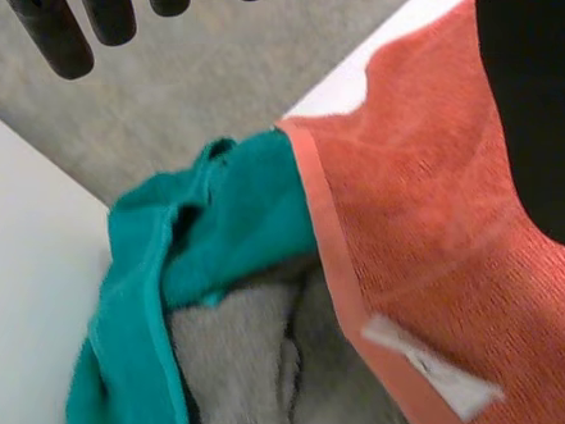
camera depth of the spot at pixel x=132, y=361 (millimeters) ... 297
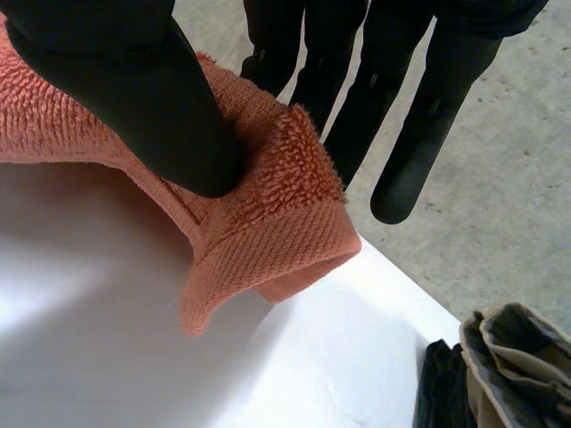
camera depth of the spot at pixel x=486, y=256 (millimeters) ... 538
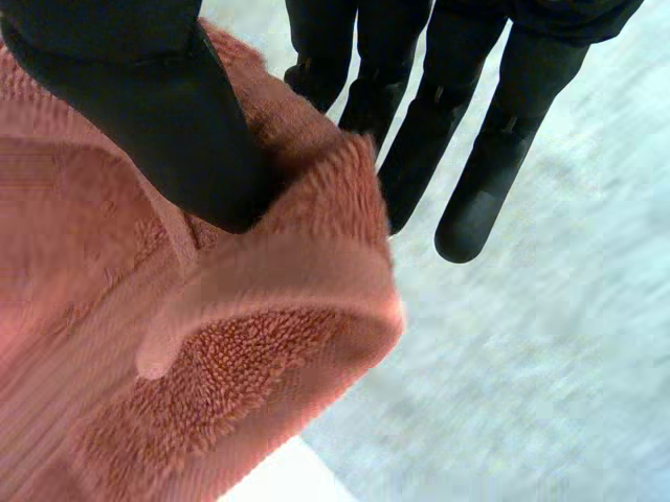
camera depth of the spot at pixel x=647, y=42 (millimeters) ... 543
